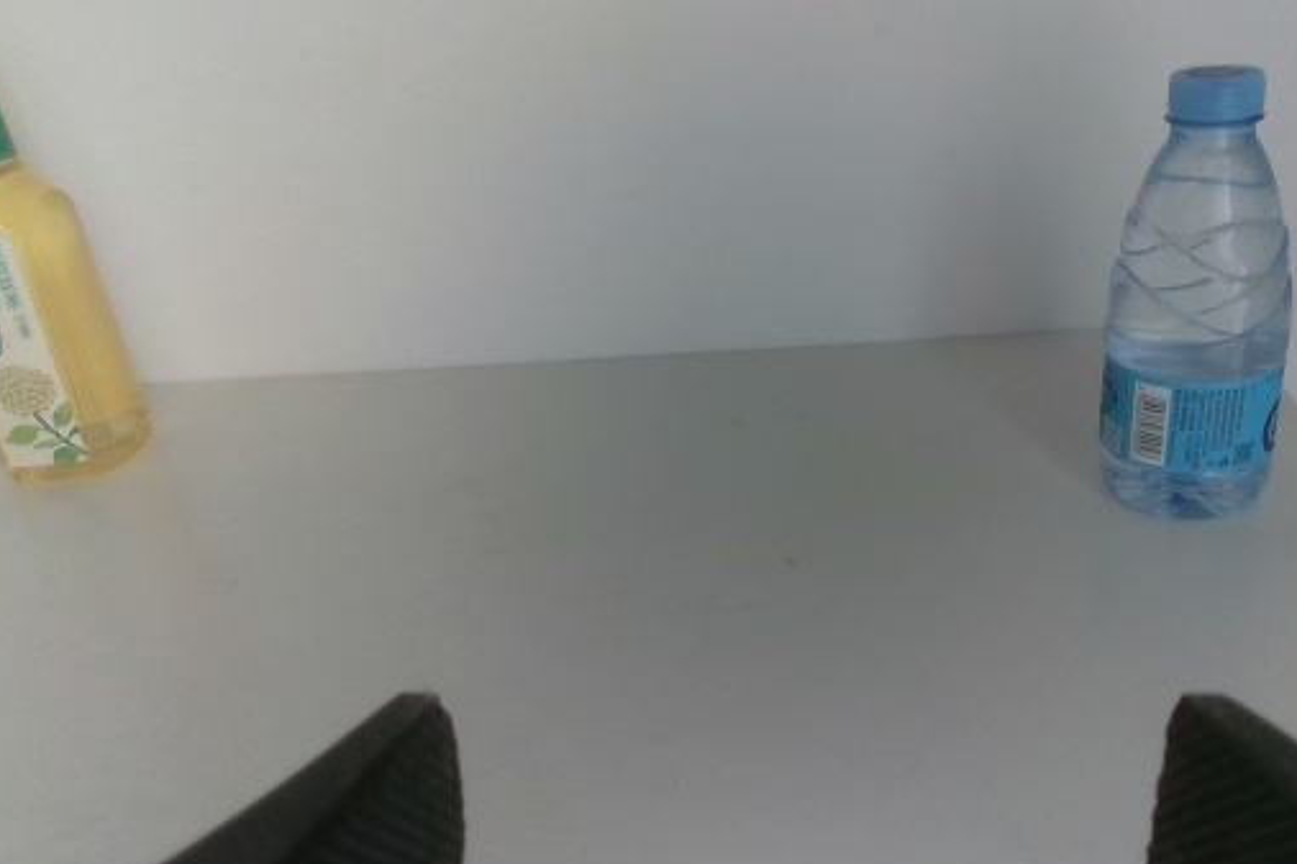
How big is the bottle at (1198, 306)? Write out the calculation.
Physical span ≈ 16.3 cm
Edge pixels: (1183, 515), (1217, 68)
Span in the image = √((1217 − 1183)² + (515 − 68)²) = 448 px
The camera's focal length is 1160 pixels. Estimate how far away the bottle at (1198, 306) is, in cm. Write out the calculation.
Distance from the camera = focal length × physical span / span in the image = 1160 × 16.3 / 448 = 42.2 cm
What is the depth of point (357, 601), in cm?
45.4
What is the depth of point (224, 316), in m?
0.651
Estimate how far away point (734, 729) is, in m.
0.368
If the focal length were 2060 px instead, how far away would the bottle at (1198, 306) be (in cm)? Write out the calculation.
Distance from the camera = focal length × physical span / span in the image = 2060 × 16.3 / 448 = 75.0 cm
